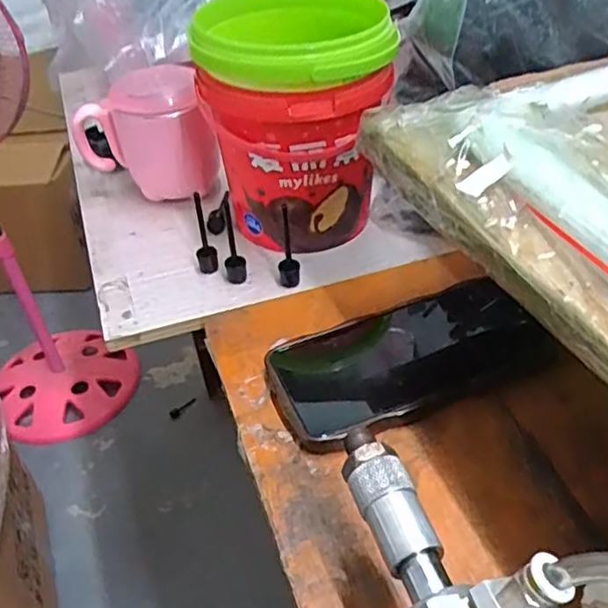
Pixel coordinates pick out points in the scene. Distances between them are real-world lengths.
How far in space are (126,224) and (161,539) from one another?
792 mm

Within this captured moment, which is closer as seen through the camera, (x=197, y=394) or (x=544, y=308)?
(x=544, y=308)

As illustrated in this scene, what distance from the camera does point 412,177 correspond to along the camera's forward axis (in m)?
0.31

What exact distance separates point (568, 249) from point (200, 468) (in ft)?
3.46

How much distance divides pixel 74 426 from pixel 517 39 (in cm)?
113.0

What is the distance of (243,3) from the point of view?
1.508ft

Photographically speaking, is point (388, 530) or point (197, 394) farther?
point (197, 394)

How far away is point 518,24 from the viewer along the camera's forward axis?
386 mm

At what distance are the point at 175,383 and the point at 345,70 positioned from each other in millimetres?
1038

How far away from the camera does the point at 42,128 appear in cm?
152.1

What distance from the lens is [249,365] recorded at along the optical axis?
396mm

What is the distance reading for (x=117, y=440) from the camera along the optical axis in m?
1.25

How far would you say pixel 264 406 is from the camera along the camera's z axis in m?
0.37

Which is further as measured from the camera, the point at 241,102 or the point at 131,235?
the point at 131,235

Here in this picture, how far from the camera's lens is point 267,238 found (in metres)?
0.49

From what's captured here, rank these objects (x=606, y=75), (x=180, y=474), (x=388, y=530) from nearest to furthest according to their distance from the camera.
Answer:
(x=388, y=530) < (x=606, y=75) < (x=180, y=474)

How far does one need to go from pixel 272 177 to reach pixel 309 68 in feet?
0.28

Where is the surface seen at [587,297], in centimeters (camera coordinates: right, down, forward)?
(10.1, -0.2, 22.6)

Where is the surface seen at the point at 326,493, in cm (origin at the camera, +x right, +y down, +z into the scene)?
(1.1, 9.7, 32.5)

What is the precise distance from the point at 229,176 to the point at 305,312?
12.9 centimetres

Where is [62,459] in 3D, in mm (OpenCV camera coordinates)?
(-464, 300, 1243)

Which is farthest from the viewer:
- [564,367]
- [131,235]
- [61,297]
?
[61,297]

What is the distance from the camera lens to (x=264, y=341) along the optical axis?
410 millimetres
